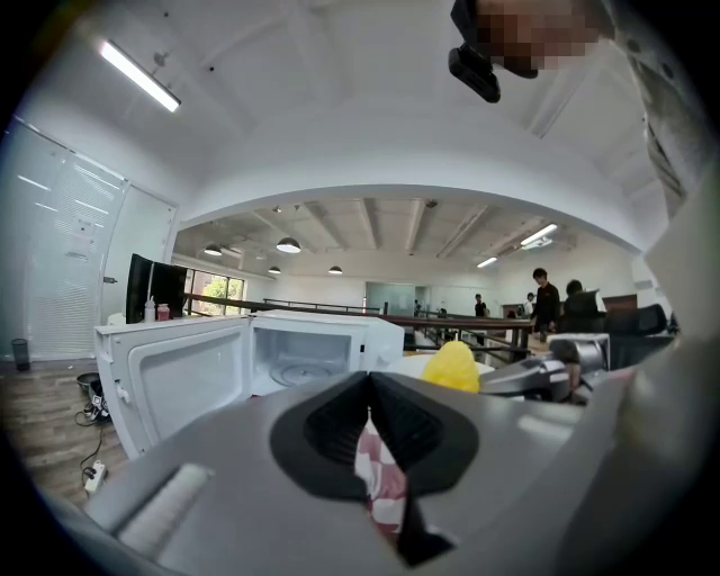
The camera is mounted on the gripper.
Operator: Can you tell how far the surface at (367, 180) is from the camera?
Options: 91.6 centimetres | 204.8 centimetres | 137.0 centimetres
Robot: 137.0 centimetres
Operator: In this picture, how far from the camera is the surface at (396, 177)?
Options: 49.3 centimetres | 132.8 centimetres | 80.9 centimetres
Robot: 132.8 centimetres
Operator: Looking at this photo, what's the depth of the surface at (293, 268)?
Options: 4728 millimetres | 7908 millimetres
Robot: 4728 millimetres
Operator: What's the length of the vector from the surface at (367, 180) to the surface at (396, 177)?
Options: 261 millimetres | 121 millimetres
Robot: 261 millimetres
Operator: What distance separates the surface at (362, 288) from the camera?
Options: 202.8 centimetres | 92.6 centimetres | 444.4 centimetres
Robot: 444.4 centimetres
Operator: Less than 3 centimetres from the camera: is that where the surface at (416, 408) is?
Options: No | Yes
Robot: No
